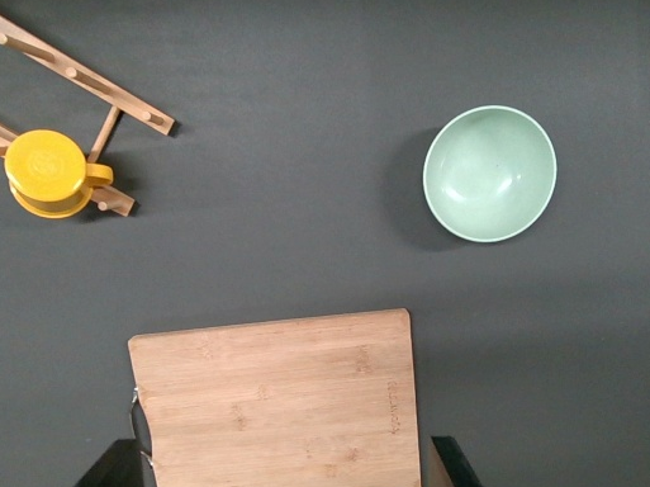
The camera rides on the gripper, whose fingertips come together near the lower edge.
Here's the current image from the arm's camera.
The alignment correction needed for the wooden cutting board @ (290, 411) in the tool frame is 0.9 inches left and 5.1 inches down.
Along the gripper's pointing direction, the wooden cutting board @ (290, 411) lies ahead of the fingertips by 16.4 inches.
